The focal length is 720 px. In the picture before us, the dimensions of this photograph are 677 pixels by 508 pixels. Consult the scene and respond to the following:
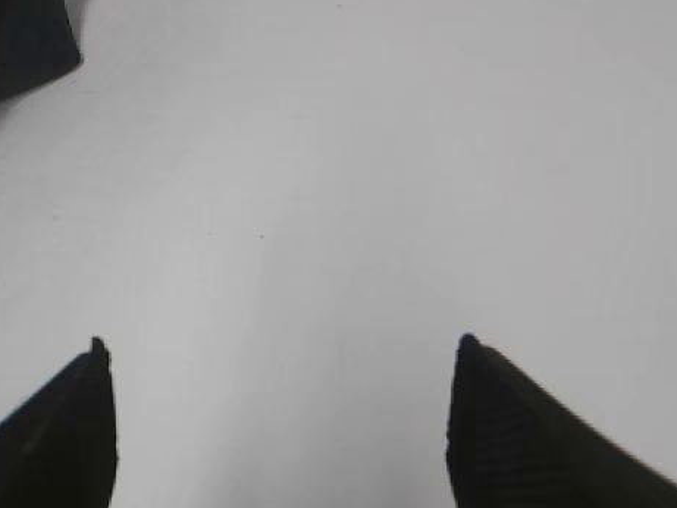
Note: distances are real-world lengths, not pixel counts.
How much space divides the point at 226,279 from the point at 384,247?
9.2 centimetres

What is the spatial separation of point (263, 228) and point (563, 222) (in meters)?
0.178

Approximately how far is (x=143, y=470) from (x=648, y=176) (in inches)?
13.73

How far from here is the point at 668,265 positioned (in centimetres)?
43.2

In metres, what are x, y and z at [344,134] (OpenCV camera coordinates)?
(0.004, -0.076, 0.459)

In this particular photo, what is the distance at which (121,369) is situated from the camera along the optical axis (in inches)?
13.97

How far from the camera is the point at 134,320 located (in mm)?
370

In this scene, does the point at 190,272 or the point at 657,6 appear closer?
the point at 190,272

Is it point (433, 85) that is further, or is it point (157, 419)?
point (433, 85)

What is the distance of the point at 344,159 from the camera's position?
1.468 feet

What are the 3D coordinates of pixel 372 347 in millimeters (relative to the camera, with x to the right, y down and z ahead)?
(18, 49, 379)

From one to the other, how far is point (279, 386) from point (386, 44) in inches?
10.57

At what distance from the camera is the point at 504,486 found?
3.92 inches

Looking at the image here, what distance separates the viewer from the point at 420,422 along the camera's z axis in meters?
0.360

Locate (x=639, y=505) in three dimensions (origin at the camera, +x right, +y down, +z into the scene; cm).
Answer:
(3.1, 2.6, 7.7)

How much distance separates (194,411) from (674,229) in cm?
30.1

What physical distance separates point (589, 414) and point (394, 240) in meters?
0.136

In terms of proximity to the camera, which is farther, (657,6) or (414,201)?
(657,6)

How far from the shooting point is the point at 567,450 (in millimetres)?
88

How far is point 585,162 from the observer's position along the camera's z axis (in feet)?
1.536

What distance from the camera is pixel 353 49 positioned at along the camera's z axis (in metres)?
0.503
